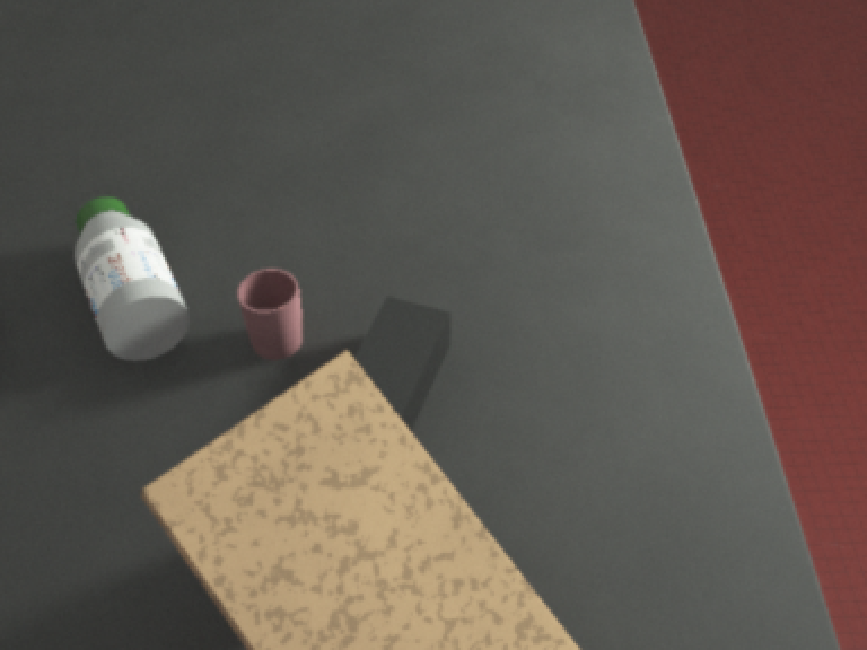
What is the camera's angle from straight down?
42°.

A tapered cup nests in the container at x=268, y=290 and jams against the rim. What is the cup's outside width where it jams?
1.1 inches.

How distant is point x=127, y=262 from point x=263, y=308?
3.0 inches.

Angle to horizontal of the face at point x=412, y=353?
0°.

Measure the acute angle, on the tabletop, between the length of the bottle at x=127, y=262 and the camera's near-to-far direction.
26°.

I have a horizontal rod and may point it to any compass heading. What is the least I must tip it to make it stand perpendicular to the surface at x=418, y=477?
65°.

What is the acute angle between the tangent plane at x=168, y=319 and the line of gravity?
0°.

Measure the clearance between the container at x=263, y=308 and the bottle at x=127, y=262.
1.2 inches.

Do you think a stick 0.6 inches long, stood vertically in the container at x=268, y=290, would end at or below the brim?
Yes.

